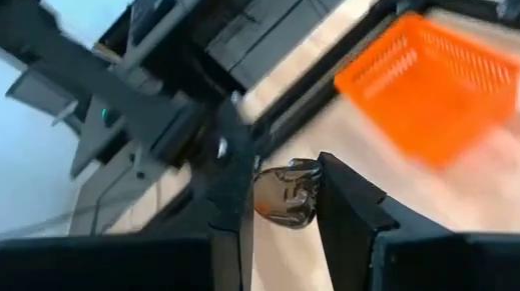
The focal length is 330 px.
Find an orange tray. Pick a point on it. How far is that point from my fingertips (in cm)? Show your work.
Where the fingertips would meet: at (292, 168), depth ≈ 10.9 cm
Orange tray: at (431, 83), depth ≈ 35.6 cm
Forward = object depth - fingertip depth = 35.6 - 10.9 = 24.7 cm
Right of the fingertips ≈ 17.8 cm
Down from the fingertips ≈ -5.1 cm
Distance = √(forward² + right² + down²) = √(24.7² + 17.8² + (-5.1)²) = 30.9 cm
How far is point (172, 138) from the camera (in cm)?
39.7
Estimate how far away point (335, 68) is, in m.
0.47
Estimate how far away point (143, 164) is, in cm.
38.2
